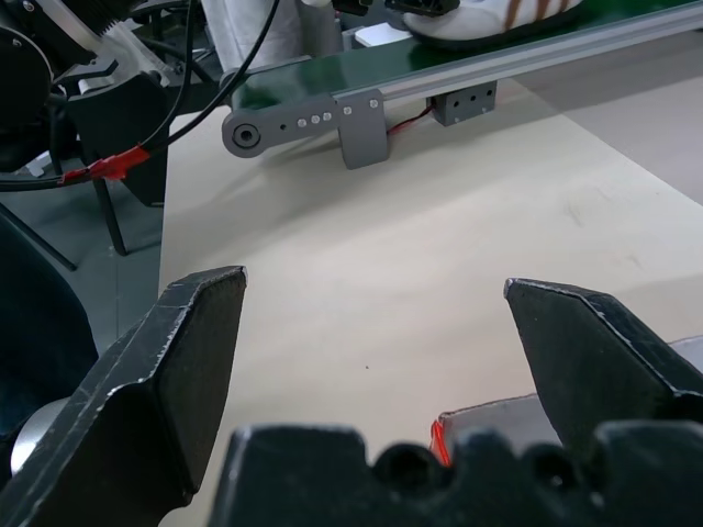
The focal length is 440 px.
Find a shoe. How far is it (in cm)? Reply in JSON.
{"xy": [481, 22], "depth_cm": 37.2}
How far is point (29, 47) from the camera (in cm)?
24.6
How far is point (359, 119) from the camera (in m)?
0.372
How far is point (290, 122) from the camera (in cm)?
35.8
